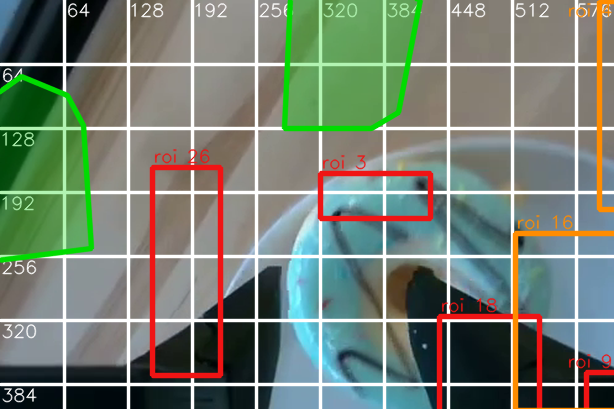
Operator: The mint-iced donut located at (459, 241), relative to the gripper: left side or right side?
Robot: right
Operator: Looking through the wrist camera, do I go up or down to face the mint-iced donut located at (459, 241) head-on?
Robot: up
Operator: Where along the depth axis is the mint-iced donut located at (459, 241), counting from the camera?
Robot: around 9.9 cm
